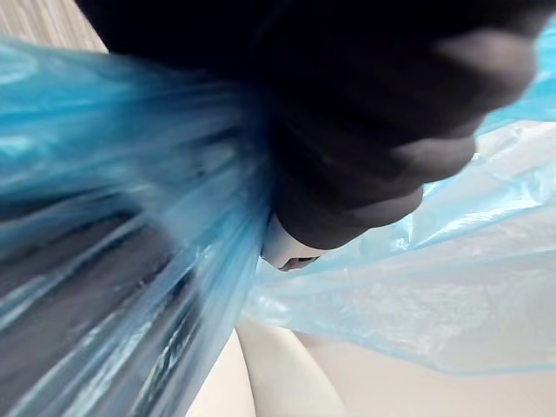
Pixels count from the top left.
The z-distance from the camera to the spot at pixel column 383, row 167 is 6.4 cm.
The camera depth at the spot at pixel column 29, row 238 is 7.1 cm.
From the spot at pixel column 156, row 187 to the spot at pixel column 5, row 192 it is 4.0 cm.
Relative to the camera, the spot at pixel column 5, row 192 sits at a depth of 7.4 cm.
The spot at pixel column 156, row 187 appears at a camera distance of 8.4 cm.
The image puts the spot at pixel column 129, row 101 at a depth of 7.5 cm.
